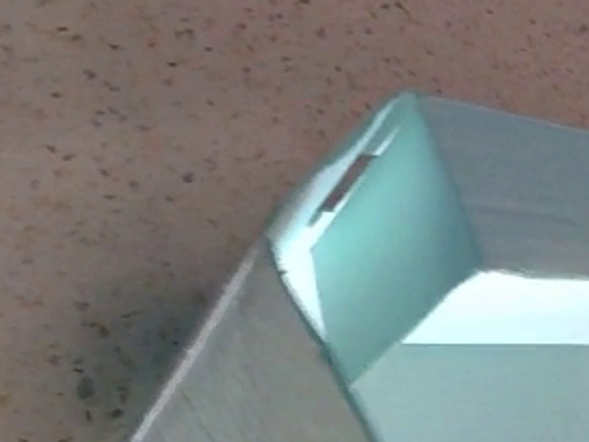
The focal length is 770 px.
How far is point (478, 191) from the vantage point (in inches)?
5.02

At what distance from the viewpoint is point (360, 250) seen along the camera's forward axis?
5.59 inches

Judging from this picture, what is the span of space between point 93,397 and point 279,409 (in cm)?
8.1

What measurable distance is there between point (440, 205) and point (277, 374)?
0.129ft

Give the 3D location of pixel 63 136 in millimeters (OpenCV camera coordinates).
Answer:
(-59, -22, 208)

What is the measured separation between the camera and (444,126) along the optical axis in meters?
0.14

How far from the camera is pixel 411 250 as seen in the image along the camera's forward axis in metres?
0.13

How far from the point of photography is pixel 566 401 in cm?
26.1

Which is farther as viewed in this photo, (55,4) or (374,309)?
(55,4)

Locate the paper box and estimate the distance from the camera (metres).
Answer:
[529, 403], 0.253 metres

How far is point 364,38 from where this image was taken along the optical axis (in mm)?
265

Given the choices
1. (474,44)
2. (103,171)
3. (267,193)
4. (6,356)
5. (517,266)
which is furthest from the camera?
(474,44)

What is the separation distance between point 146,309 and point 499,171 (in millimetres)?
109

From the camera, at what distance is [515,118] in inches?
5.77

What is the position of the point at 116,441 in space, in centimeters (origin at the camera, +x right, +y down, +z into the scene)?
(-4.3, 5.4, 19.6)

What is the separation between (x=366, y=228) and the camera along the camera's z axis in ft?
0.46

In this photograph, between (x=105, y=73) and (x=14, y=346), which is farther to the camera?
(x=105, y=73)

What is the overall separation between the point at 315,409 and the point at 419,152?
0.05 m
